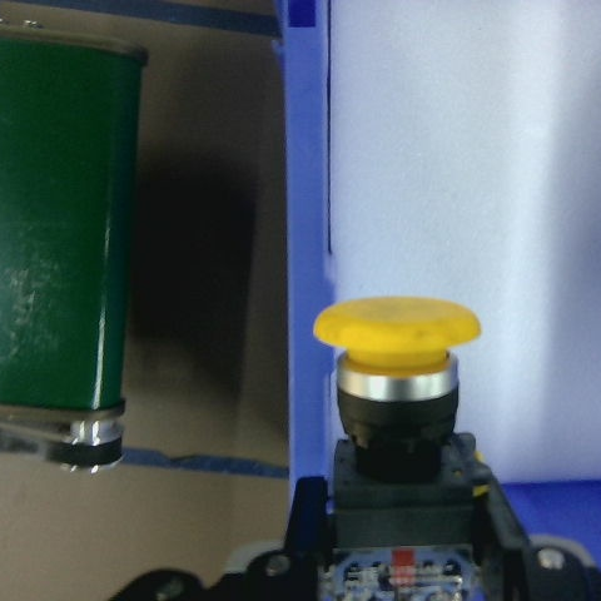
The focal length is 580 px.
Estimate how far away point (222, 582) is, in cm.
11.5
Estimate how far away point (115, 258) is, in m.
0.250
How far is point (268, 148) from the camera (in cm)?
31.1
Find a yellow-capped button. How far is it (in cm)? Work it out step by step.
Position in the image: (388, 332)
Edge pixels: (316, 334), (478, 334)
Size in the image = 478 - 316 = 162 px
Physical size ~ 4.0 cm
Depth = focal length * physical size / size in the image = 580 * 4.0 / 162 = 14.3 cm
